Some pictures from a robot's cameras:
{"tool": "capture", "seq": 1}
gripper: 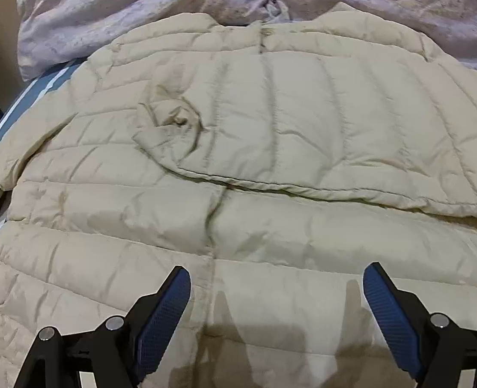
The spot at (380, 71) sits 7.9 in from the camera.
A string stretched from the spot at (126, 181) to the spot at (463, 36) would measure 16.2 in.
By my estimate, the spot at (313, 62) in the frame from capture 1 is 8.7 in from the camera.
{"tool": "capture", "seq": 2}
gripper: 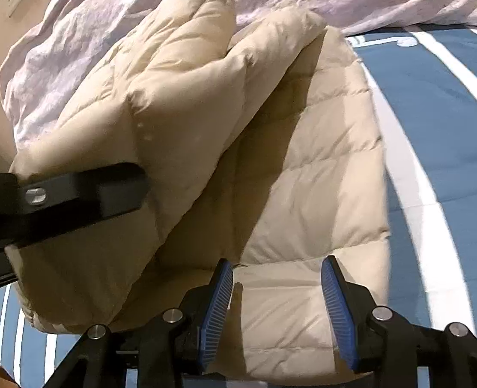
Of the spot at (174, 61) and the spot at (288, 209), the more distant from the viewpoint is the spot at (288, 209).
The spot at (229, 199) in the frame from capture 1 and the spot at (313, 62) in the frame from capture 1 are 6.3 in apart.
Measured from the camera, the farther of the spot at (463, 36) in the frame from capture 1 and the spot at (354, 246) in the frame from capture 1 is the spot at (463, 36) in the frame from capture 1.
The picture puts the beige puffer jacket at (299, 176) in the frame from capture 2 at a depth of 5.2 in.
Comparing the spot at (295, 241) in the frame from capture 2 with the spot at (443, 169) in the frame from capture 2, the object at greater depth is the spot at (443, 169) in the frame from capture 2.
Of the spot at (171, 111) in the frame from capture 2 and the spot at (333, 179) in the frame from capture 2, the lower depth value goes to the spot at (171, 111) in the frame from capture 2.
